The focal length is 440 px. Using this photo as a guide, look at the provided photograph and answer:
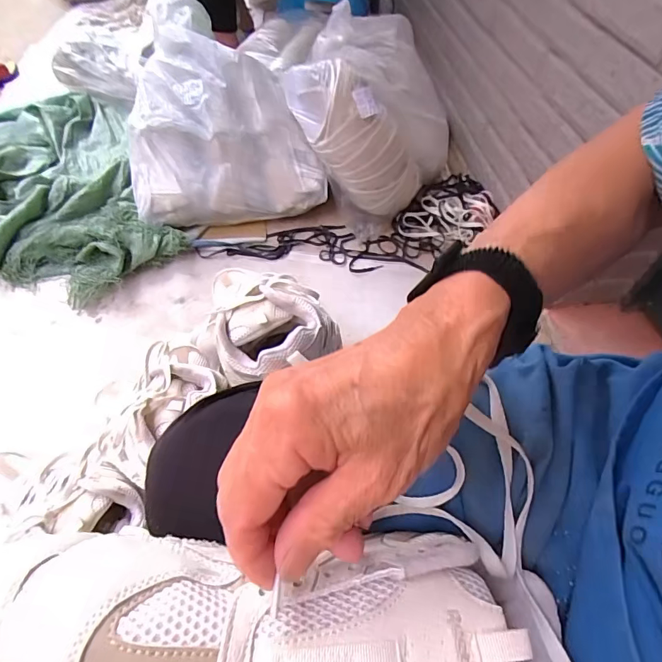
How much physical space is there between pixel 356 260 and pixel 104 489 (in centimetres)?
64.2

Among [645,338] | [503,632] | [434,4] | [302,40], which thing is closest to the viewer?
[503,632]

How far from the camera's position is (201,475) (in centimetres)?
24.5

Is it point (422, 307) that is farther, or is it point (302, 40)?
point (302, 40)

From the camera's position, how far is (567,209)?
22.0 centimetres

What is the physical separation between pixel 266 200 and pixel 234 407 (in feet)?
2.559

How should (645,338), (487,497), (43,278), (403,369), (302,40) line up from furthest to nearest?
(302,40) > (43,278) > (645,338) > (487,497) > (403,369)

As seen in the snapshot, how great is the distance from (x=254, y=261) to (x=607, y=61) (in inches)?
27.43

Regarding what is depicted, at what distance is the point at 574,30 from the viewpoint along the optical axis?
0.704 m

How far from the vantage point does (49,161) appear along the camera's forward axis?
1.131m

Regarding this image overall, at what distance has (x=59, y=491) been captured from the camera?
48.6 centimetres

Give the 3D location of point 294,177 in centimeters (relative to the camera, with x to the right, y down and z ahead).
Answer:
(-8.1, -33.9, 97.1)

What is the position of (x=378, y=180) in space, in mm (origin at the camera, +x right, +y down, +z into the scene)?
(100, -315, 923)

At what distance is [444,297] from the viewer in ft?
0.623

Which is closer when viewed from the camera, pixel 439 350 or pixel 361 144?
pixel 439 350

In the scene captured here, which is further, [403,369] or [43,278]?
[43,278]

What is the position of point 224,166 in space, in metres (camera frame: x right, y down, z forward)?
(-0.227, -0.351, 0.935)

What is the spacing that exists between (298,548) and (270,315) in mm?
347

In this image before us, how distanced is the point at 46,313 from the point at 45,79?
3.935ft

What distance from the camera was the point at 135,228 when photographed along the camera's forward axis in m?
0.915

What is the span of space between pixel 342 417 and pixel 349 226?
890mm

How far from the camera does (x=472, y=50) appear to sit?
3.685ft

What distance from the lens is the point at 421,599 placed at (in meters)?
0.192
